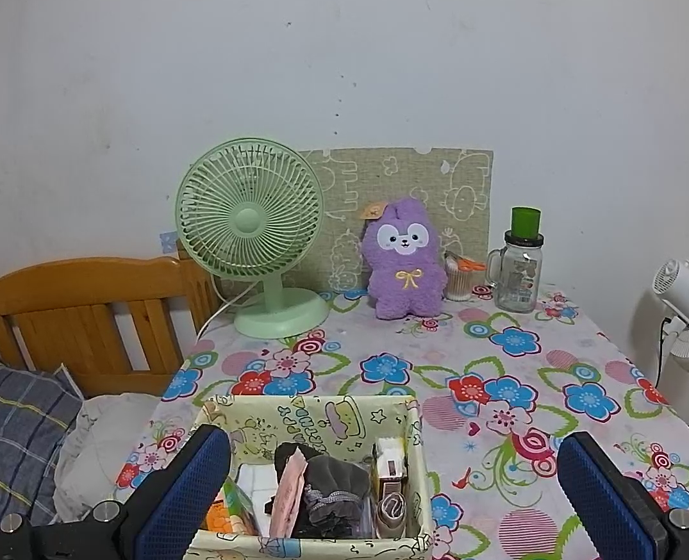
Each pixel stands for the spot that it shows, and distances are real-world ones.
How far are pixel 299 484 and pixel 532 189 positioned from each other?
721 millimetres

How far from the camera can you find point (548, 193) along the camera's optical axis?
736 mm

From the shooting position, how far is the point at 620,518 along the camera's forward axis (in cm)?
5.9

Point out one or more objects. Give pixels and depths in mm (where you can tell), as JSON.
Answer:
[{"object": "green patterned board", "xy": [419, 188], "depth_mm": 747}, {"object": "glass jar", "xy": [518, 278]}, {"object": "purple plush bunny", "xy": [404, 266], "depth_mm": 673}, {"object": "green desk fan", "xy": [252, 240], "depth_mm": 550}, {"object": "wooden bed headboard", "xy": [79, 310], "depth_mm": 812}, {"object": "flowered cloth", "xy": [515, 380], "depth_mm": 490}]

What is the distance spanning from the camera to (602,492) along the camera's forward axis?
0.227ft

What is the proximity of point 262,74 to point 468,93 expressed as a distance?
0.39 m

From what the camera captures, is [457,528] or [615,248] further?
[615,248]

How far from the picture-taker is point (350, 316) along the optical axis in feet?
2.32

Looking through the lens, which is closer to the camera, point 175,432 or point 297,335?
point 175,432

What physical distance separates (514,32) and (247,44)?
515 millimetres

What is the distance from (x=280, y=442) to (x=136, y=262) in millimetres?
599

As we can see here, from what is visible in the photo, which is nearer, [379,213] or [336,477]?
[336,477]

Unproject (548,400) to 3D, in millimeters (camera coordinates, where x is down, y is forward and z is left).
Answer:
(153, 441, -261)

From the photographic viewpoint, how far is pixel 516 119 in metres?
0.69

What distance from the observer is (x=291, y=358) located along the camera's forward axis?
23.40 inches

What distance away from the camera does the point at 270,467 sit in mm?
366

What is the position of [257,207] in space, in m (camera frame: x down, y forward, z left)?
(-0.101, 0.533, 0.121)

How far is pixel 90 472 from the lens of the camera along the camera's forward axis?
46.7 centimetres
